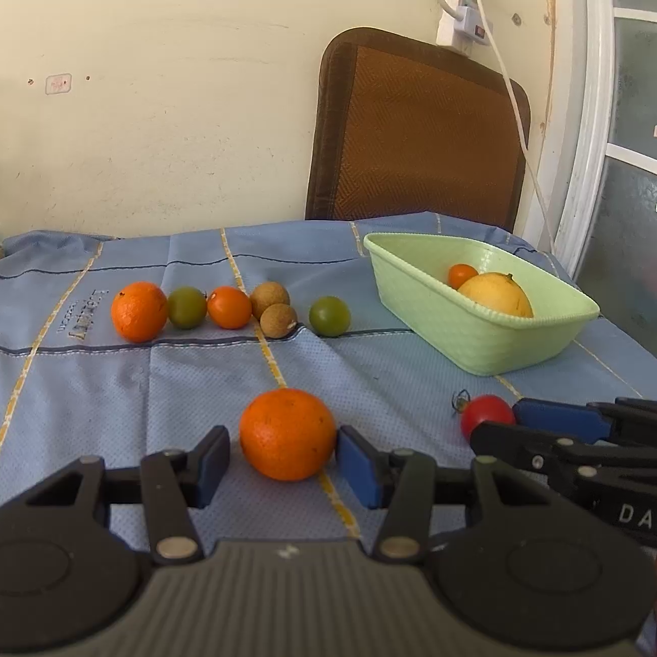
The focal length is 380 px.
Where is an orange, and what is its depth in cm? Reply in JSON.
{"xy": [288, 432], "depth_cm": 13.7}
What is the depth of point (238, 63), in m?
0.35
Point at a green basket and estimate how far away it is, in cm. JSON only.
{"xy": [484, 340], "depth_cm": 20.9}
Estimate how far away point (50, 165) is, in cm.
35.3
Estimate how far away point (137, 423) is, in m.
0.17
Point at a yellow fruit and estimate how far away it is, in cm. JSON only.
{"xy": [496, 290], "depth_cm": 22.2}
